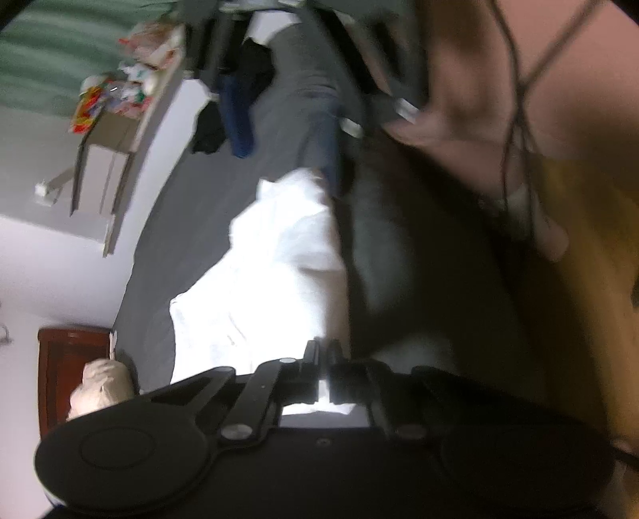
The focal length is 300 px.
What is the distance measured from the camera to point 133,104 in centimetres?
78.3

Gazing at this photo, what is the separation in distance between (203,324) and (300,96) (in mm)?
298

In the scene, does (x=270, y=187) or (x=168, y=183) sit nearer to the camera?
(x=270, y=187)

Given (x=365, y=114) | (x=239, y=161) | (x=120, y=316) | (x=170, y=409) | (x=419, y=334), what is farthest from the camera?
(x=120, y=316)

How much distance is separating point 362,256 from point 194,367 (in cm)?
28.4

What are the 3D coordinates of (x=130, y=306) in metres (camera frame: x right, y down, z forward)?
(-0.760, 0.124, 0.973)

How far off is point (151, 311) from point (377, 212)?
65.4cm

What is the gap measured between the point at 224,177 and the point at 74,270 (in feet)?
3.892

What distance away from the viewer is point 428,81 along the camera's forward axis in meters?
0.081

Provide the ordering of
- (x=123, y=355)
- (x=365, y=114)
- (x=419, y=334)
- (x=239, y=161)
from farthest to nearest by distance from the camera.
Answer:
(x=123, y=355) > (x=239, y=161) > (x=419, y=334) > (x=365, y=114)

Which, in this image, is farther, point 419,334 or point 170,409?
point 419,334

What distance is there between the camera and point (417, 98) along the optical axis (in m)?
0.084

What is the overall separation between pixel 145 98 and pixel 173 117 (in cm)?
40.2

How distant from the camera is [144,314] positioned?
71.3 centimetres

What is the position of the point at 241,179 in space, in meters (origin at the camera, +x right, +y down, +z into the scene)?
(-0.109, -0.124, 0.361)

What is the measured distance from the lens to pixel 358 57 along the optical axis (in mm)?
90

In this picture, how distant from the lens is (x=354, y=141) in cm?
22.6

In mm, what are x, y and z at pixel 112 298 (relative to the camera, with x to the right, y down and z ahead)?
(-1143, 130, 1292)

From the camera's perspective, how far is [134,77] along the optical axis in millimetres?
700

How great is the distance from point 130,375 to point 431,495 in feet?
3.616

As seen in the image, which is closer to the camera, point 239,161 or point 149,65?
point 239,161

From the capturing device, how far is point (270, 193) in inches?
8.66

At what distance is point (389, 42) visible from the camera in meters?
0.074
